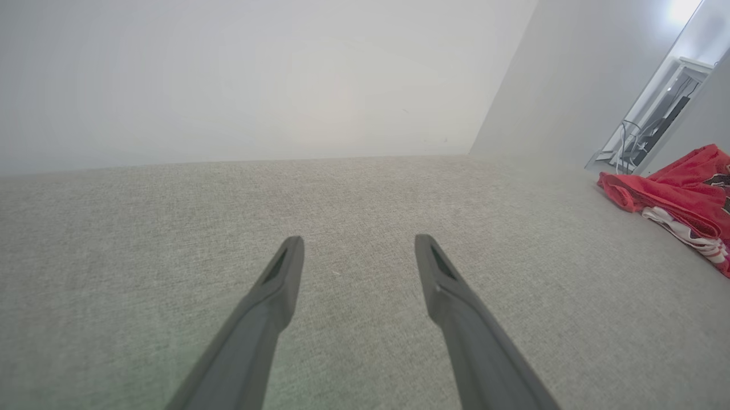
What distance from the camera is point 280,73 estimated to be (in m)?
0.399

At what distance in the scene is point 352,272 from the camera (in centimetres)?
18.9

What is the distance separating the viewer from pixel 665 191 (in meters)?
0.369

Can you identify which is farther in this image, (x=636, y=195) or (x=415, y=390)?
(x=636, y=195)

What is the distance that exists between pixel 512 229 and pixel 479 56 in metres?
0.443

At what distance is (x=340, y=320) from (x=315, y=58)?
376 mm

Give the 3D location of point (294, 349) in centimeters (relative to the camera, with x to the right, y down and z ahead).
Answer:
(-3.5, 7.8, 14.3)

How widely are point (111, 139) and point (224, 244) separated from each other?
0.289m

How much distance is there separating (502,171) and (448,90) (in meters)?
0.270

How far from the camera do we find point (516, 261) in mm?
227

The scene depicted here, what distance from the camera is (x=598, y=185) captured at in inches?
16.66

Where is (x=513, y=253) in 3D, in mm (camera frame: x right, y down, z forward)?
(128, 47, 235)

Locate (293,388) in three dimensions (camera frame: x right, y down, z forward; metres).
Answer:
(-0.032, 0.089, 0.129)

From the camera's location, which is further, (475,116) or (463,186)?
(475,116)

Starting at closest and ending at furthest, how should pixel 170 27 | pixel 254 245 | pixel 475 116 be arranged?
pixel 254 245, pixel 170 27, pixel 475 116

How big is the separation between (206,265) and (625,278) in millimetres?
342

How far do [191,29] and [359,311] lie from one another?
366 mm

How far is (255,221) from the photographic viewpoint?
0.216m

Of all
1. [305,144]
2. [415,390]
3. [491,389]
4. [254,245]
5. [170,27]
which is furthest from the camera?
[305,144]

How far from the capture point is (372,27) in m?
0.424

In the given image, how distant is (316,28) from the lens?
0.387 m

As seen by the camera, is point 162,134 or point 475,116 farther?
point 475,116

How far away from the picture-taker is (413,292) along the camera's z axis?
0.184 meters
